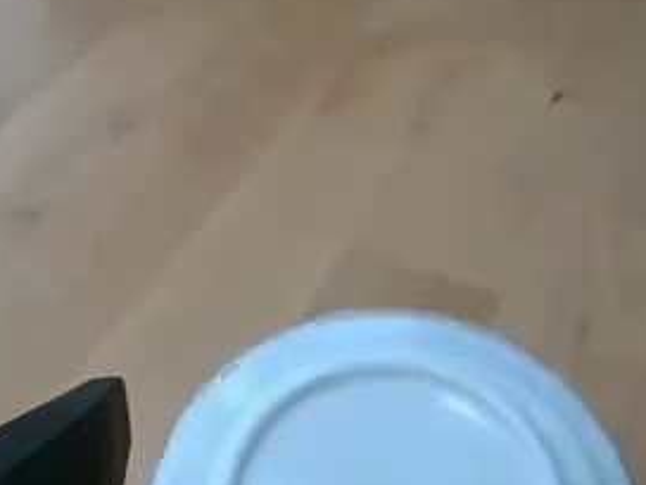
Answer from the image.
depth of pixel (89, 84) -> ~294 millimeters
Q: distance between pixel (58, 419) and pixel (409, 193)? -> ~169 millimeters
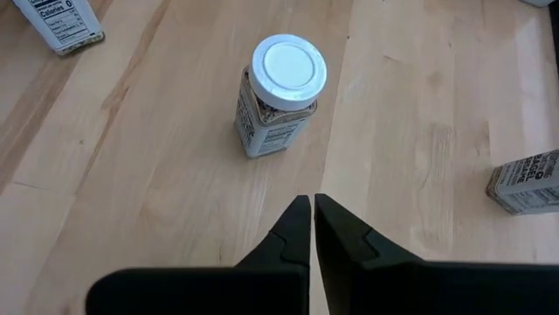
depth of pixel (365, 228) -> ~77 millimeters
Q: distance between pixel (278, 144) and pixel (341, 97)? -> ~104 millimeters
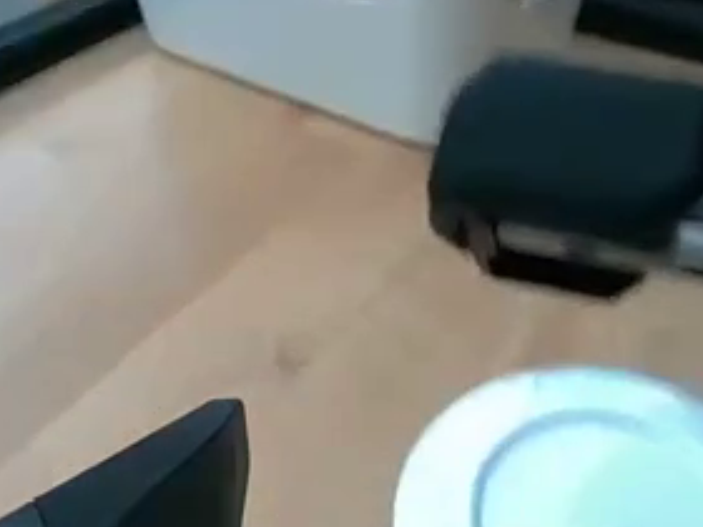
depth of pixel (636, 357) -> ~240 millimeters
Q: distance between pixel (169, 159) and pixel (267, 284)? -> ~86 millimeters
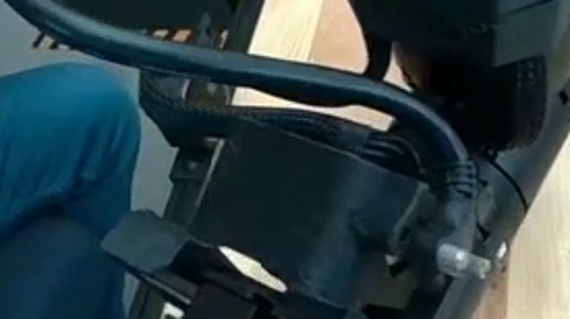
depth of pixel (372, 253) -> ~154 millimeters
Q: distance between pixel (450, 218) and pixel (463, 114)? -> ~36 millimeters
